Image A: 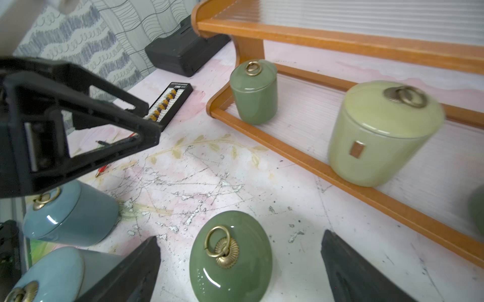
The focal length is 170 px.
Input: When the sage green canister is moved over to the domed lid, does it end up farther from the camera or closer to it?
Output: closer
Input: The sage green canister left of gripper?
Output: nope
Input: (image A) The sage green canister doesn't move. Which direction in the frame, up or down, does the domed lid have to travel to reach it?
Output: up
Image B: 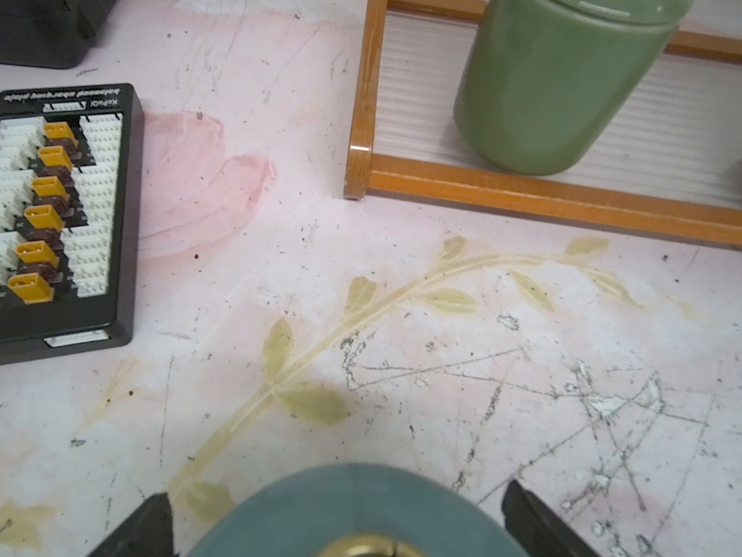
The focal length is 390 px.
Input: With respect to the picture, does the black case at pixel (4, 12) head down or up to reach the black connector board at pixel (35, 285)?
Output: down
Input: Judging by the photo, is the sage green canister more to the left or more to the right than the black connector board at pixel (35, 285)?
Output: right
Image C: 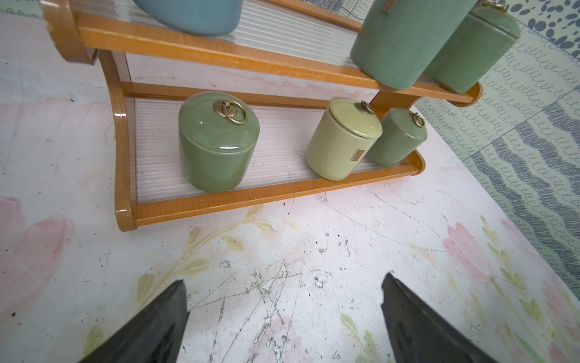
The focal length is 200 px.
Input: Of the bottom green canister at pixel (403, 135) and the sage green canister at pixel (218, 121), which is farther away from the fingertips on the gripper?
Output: bottom green canister
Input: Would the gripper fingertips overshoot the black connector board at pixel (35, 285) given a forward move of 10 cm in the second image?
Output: yep
